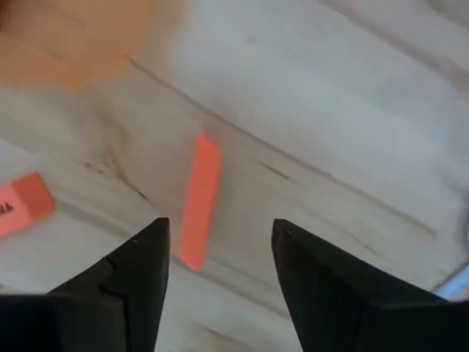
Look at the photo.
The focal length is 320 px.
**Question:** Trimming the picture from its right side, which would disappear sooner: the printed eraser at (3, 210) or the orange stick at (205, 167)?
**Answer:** the orange stick

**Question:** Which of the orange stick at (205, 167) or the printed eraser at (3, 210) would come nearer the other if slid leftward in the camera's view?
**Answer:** the orange stick

